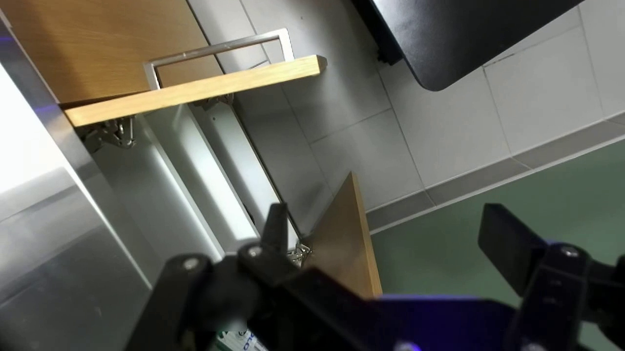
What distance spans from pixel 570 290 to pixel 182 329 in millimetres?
95

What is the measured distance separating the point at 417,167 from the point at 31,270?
1083mm

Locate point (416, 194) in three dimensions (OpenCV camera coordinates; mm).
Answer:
(353, 60, 1247)

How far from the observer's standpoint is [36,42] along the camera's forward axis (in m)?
0.414

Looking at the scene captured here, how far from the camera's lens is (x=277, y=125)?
3.970 ft

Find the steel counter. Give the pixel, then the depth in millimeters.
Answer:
[53,239], 375 millimeters

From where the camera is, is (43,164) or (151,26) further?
(151,26)

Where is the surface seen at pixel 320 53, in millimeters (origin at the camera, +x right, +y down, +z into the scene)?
(15, -391, 1132)

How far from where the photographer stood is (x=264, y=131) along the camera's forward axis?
1.217 meters

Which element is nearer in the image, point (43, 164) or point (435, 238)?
point (43, 164)

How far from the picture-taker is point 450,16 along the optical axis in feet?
1.242

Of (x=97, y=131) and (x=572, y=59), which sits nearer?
(x=97, y=131)

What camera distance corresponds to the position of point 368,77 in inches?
45.27

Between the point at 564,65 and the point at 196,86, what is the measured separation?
3.916ft

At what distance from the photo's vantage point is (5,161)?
1.150 ft

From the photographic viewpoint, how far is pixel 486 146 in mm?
1203

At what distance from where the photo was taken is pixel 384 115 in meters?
1.184

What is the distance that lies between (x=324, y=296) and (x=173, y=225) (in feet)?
1.882
